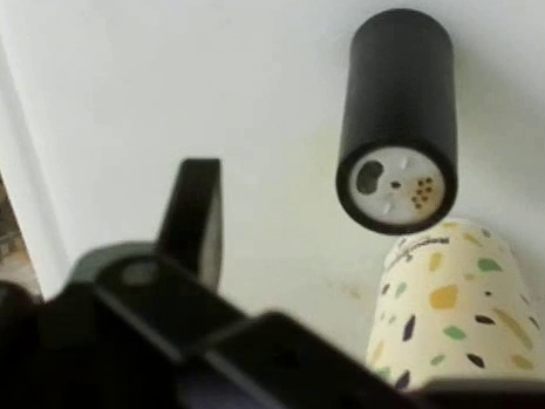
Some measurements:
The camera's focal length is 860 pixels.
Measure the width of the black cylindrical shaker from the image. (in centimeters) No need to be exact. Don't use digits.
Four centimetres.

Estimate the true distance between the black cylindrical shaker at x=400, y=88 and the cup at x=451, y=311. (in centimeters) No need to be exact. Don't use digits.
Nine centimetres.

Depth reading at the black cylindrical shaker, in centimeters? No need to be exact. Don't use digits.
Twenty-eight centimetres.

